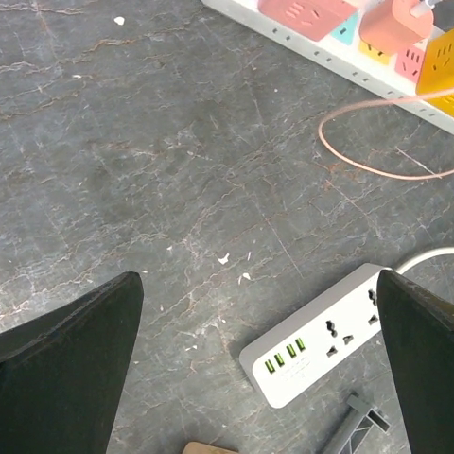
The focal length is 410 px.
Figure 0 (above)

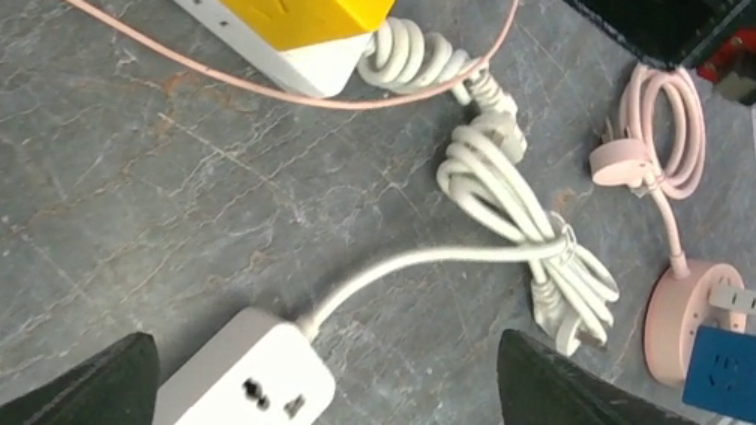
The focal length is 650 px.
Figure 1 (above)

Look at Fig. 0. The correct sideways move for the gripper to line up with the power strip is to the right.
